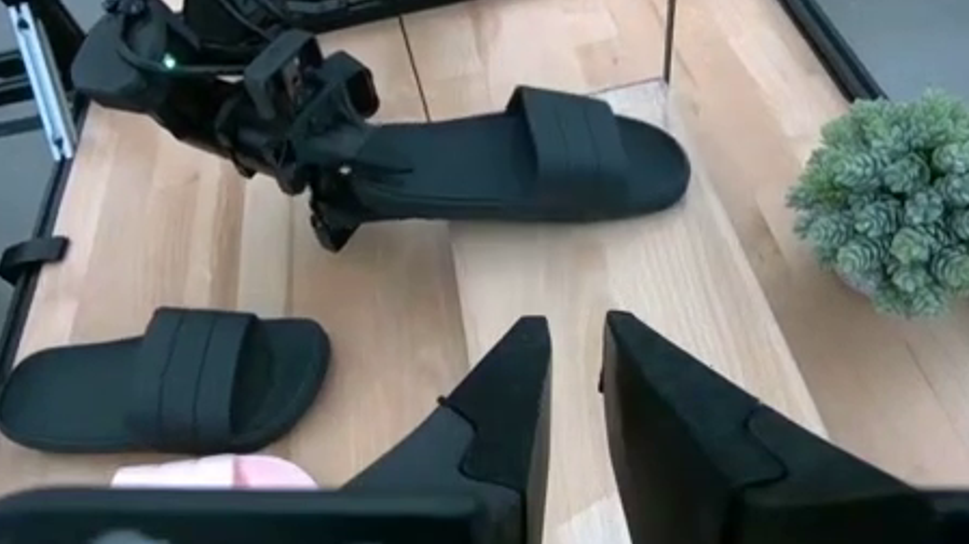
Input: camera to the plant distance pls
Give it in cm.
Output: 38.2cm
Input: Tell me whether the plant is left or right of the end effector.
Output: right
